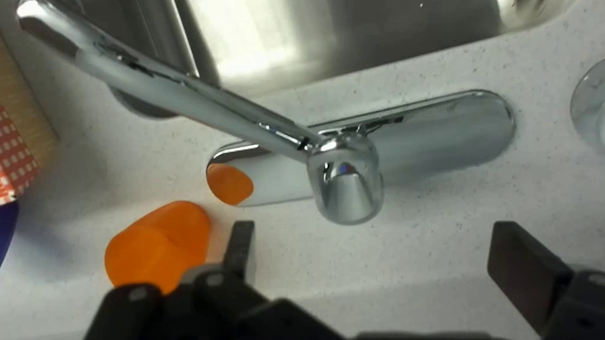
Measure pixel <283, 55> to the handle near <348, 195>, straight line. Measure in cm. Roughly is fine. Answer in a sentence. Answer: They're about 16 cm apart.
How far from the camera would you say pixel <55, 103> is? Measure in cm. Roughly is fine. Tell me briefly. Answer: Somewhere near 38 cm.
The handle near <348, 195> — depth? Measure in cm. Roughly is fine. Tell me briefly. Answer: About 27 cm.
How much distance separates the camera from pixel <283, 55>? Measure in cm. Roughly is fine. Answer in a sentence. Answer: The camera is 37 cm from pixel <283, 55>.
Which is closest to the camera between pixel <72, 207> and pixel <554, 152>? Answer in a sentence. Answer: The closer one is pixel <554, 152>.
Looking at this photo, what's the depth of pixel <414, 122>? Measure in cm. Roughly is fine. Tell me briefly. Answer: Depth: 35 cm.
